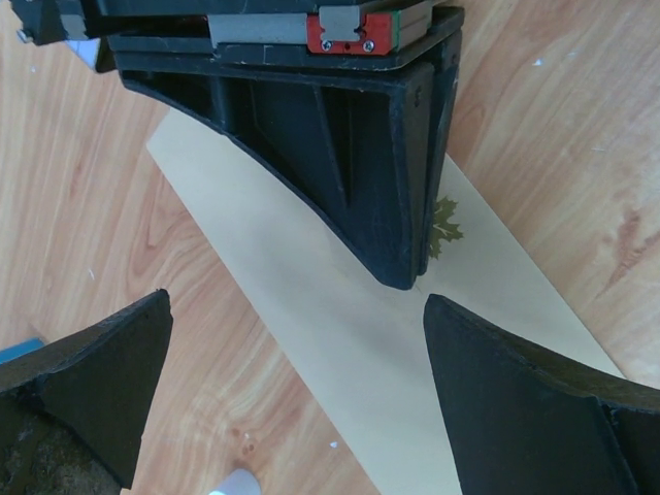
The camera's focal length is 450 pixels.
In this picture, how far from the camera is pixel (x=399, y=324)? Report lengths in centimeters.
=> Around 18 cm.
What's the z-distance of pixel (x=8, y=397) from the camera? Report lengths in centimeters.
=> Around 6 cm.
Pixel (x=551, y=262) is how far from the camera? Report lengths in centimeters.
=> Around 15 cm.
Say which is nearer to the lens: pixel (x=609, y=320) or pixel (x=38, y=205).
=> Pixel (x=609, y=320).
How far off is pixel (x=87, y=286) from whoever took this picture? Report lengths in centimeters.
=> Around 27 cm.
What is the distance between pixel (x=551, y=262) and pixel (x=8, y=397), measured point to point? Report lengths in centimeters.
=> Around 15 cm.
